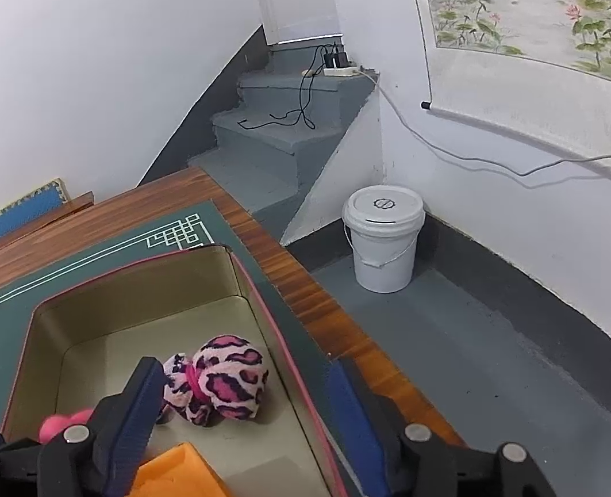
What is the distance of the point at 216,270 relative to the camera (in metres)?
0.278

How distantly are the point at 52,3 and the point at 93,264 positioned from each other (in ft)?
5.820

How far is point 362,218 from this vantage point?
126.8 centimetres

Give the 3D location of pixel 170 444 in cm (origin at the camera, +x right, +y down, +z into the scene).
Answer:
(-8.0, 12.1, 18.2)

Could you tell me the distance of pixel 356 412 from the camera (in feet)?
0.289

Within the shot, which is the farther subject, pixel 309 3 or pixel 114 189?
pixel 114 189

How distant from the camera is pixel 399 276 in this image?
137.8 cm

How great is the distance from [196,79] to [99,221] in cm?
158.2

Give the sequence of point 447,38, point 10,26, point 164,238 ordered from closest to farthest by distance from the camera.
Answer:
1. point 164,238
2. point 447,38
3. point 10,26

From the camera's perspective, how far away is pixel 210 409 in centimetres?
19.2

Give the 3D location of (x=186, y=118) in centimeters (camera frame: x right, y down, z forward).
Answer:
(-65.2, -75.3, 183.7)

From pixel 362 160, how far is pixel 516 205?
665 mm

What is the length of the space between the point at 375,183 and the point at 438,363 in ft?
2.592

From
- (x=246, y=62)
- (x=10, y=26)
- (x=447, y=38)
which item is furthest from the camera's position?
(x=246, y=62)

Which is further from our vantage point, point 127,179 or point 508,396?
point 127,179

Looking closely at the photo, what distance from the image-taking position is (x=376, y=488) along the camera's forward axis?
66 millimetres

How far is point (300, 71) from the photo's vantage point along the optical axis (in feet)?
5.547

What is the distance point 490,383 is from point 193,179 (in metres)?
1.050

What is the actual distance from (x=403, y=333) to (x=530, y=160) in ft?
2.417

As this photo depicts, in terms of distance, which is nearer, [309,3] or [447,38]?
[447,38]

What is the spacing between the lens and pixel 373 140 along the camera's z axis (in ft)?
4.559

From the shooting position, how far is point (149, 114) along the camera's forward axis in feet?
5.616

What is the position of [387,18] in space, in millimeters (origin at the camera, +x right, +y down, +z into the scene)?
(326, -813, 1042)
